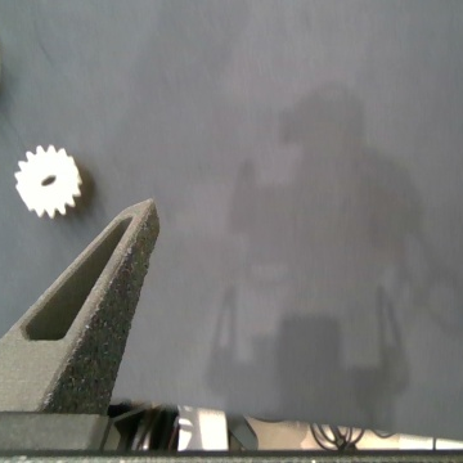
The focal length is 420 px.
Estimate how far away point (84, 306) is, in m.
0.085
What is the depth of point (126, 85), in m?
0.312
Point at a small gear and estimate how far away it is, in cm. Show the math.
Pixel: (49, 180)
Opposite edges: (34, 153), (65, 214)
Apparent size = sqrt((65 - 34)^2 + (214 - 153)^2) = 68 px
Actual size ≈ 4.7 cm
Distance = focal length * actual size / apparent size = 420 * 4.7 / 68 = 29.0 cm
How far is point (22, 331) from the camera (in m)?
0.078
